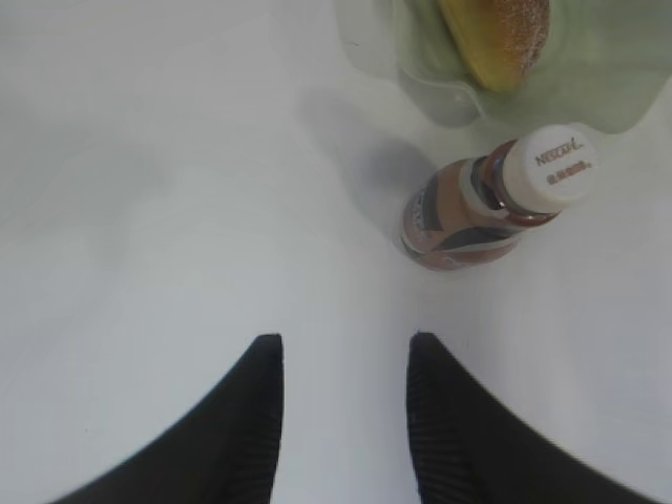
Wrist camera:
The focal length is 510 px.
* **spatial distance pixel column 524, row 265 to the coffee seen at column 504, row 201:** 6.4 inches.
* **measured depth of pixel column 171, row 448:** 2.9 inches.
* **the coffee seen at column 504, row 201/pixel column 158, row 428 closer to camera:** The coffee seen at column 504, row 201.
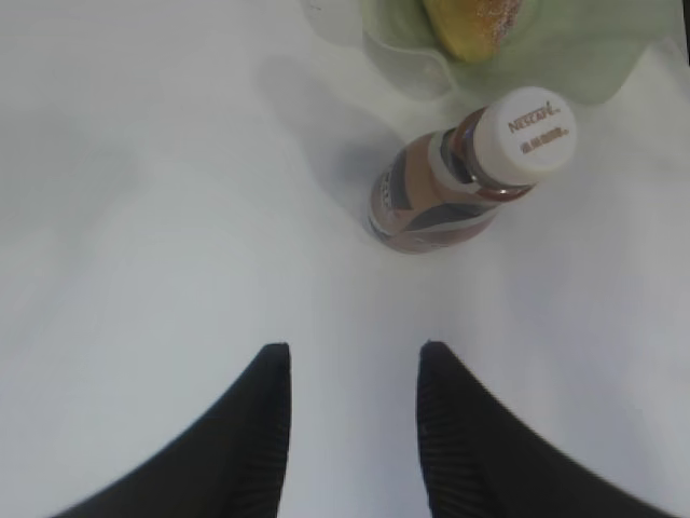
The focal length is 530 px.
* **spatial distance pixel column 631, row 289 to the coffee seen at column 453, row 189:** 8.5 inches.
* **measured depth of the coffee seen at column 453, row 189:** 8.7 inches.
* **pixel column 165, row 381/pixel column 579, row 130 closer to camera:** Pixel column 165, row 381.
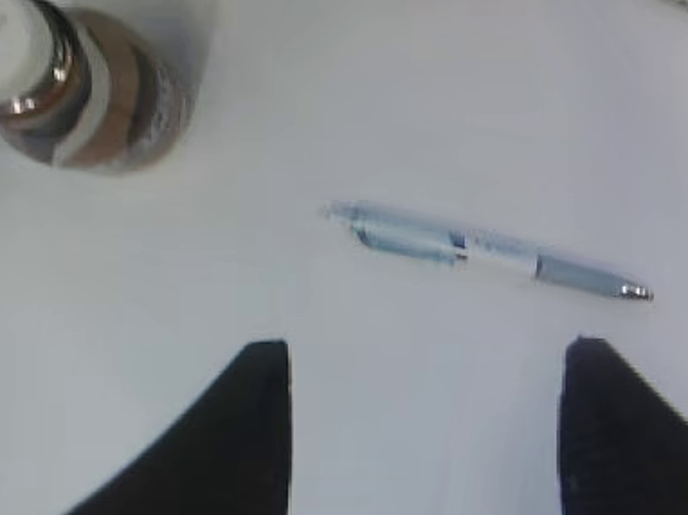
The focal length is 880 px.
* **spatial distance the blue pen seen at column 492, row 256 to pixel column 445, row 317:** 1.3 inches.
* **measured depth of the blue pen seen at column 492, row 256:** 15.3 inches.
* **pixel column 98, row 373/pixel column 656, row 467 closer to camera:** Pixel column 656, row 467.
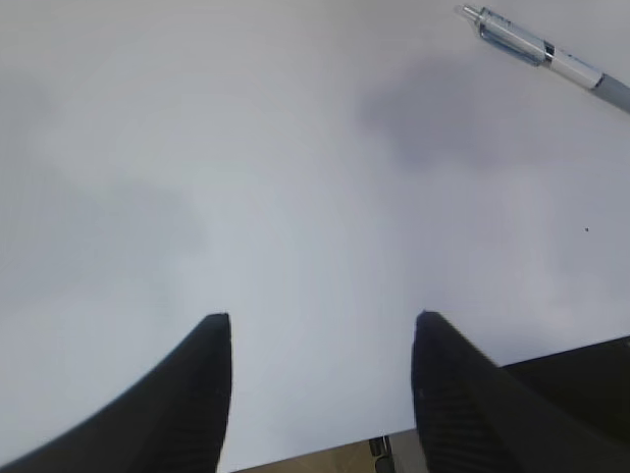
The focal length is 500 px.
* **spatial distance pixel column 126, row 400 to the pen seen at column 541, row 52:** 12.4 inches.
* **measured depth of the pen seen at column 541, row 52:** 12.2 inches.
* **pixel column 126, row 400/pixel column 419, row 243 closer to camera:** Pixel column 126, row 400.
